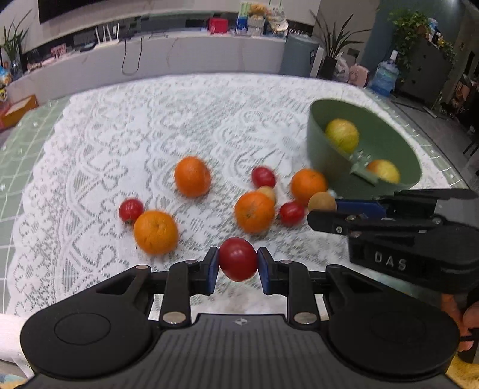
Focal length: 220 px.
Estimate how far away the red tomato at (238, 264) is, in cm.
14.7
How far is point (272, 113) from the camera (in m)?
0.424
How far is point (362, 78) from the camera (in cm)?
183.7
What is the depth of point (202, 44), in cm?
135.2
